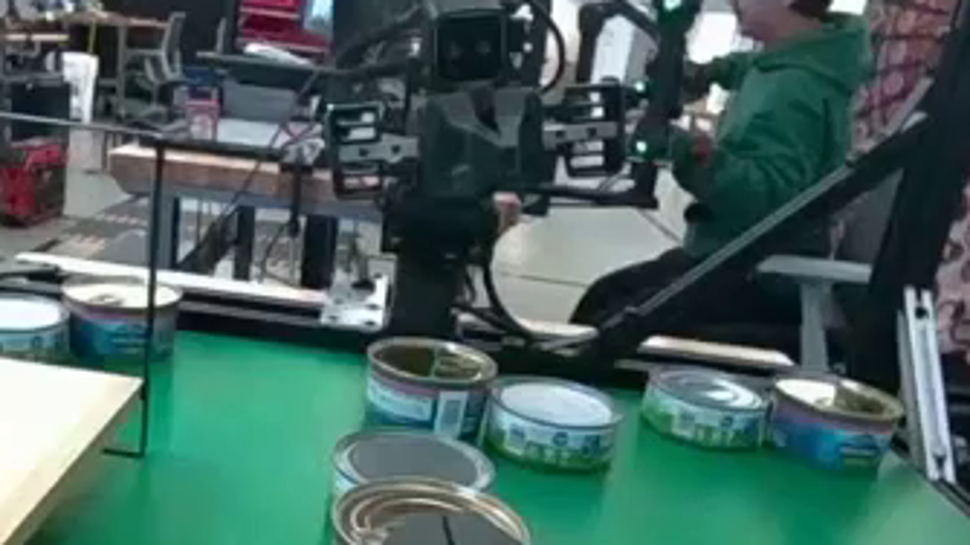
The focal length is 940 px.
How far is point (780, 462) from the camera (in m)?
0.641
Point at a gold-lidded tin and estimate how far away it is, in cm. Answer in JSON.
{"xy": [427, 372], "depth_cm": 64.6}
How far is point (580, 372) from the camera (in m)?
0.759
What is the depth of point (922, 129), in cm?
69.9
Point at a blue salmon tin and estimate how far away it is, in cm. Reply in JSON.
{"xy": [838, 415], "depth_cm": 63.4}
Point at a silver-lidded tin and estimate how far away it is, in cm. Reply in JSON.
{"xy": [374, 456], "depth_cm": 51.0}
